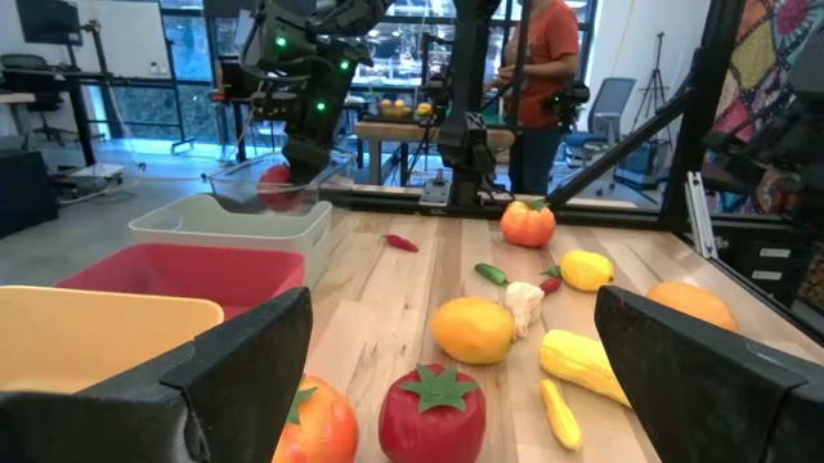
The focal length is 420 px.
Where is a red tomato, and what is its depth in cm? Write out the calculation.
Pixel: (435, 436)
Endpoints: (380, 416), (484, 416)
Apparent size = 484 - 380 = 104 px
Real size ≈ 6.2 cm
Distance from the camera = focal length · real size / apparent size = 420 · 6.2 / 104 = 25.0 cm
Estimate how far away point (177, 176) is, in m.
4.171
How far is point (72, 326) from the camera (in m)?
0.309
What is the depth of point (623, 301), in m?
0.095
